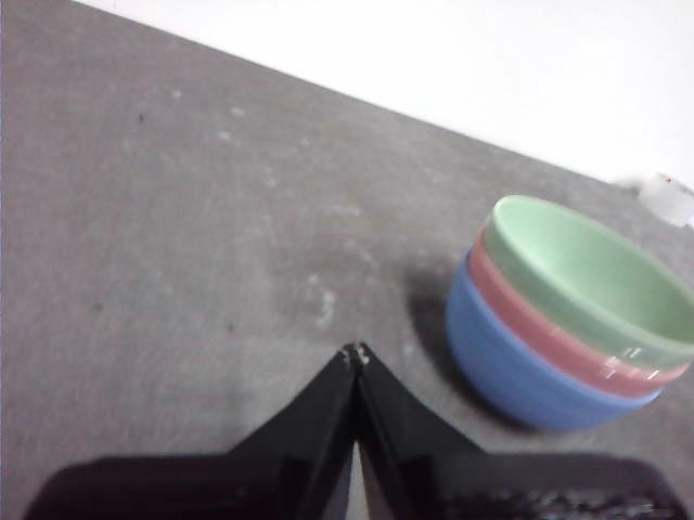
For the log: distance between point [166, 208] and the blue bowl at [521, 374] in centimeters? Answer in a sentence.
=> Point [166, 208] and the blue bowl at [521, 374] are 28 cm apart.
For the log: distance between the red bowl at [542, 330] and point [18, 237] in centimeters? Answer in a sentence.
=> The red bowl at [542, 330] and point [18, 237] are 31 cm apart.
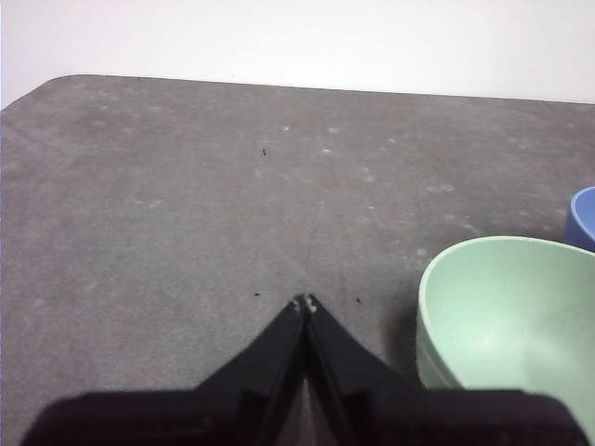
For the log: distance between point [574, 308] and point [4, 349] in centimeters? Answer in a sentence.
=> Point [574, 308] and point [4, 349] are 34 cm apart.
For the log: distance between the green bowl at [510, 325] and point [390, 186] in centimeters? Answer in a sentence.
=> The green bowl at [510, 325] and point [390, 186] are 23 cm apart.
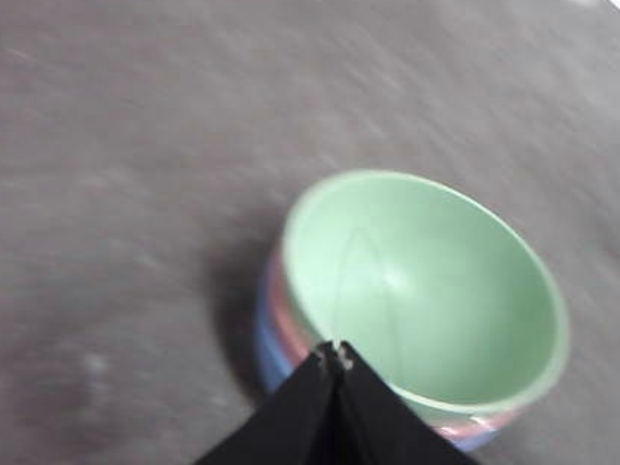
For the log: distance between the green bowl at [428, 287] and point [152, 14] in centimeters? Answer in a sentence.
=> The green bowl at [428, 287] and point [152, 14] are 37 cm apart.
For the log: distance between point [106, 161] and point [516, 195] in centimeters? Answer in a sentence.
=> Point [106, 161] and point [516, 195] are 36 cm apart.
